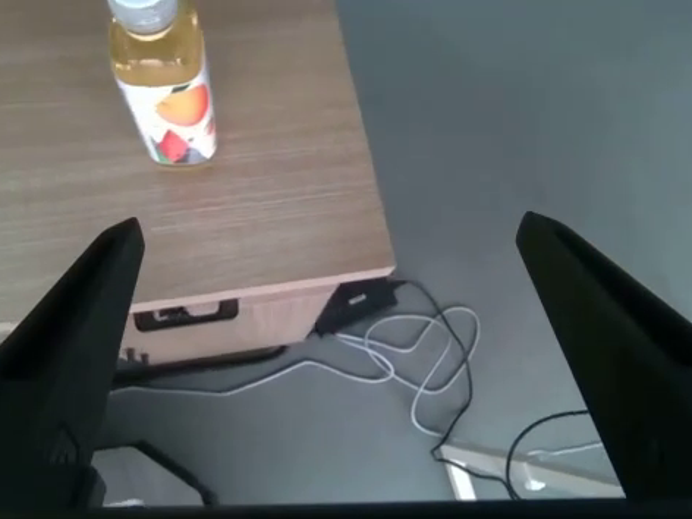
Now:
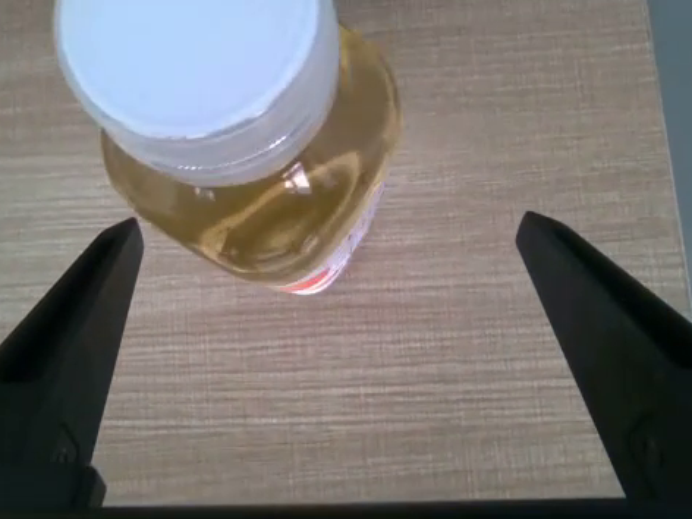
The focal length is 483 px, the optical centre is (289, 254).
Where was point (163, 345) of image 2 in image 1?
[96, 196]
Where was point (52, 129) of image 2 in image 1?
[24, 91]
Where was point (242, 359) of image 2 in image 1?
[142, 199]
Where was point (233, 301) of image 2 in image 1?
[136, 171]
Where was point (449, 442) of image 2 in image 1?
[256, 229]
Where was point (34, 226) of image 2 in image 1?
[14, 140]
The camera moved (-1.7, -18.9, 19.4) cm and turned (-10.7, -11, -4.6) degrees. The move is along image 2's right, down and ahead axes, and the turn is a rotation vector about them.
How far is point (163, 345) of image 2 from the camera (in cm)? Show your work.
Match in image 1: (96, 196)
Lens distortion: small
Without the rotation = (96, 196) rotated by (10.7, 11, 4.6) degrees = (200, 95)
Disparity in y = 95 - 345 = -250 px
Pixels from centre = 95 - 254 = -159 px
Depth = (focal length * move down - pixels from centre * move ahead) / disparity = (483 * (-18.9) - (-159) * 19.4) / (-250) = (-9128.7 - (-3084.6)) / (-250) = -6044.1 / (-250) = 24.2 cm
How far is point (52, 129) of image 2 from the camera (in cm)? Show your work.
Match in image 1: (24, 91)
Lens distortion: small
Without the rotation = (24, 91) rotated by (10.7, 11, 4.6) degrees = (135, -17)
Disparity in y = -17 - 129 = -146 px
Pixels from centre = -17 - 254 = -271 px
Depth = (focal length * move down - pixels from centre * move ahead) / disparity = (483 * (-18.9) - (-271) * 19.4) / (-146) = (-9128.7 - (-5257.4)) / (-146) = -3871.3 / (-146) = 26.5 cm
